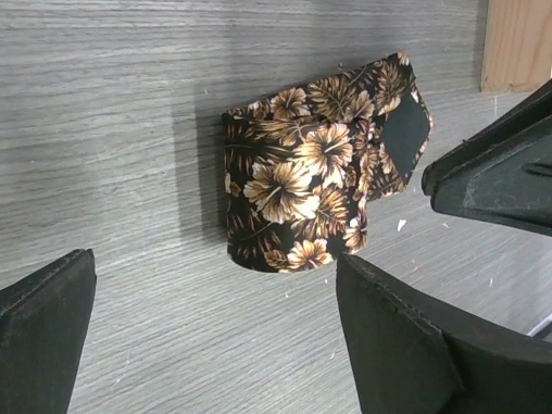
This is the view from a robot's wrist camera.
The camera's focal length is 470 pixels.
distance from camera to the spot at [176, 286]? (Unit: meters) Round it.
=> roughly 0.22 m
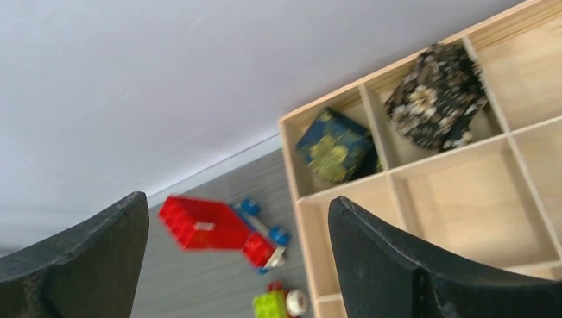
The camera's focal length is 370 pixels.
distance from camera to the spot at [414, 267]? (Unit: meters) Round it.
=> roughly 0.08 m
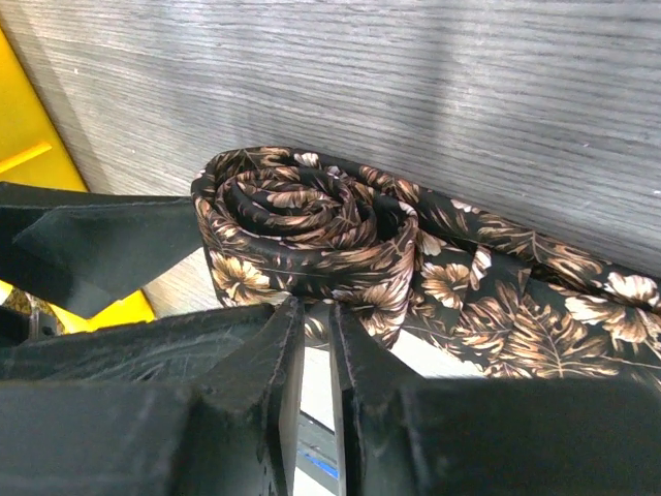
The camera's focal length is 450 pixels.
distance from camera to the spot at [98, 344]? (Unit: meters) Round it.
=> roughly 0.11 m
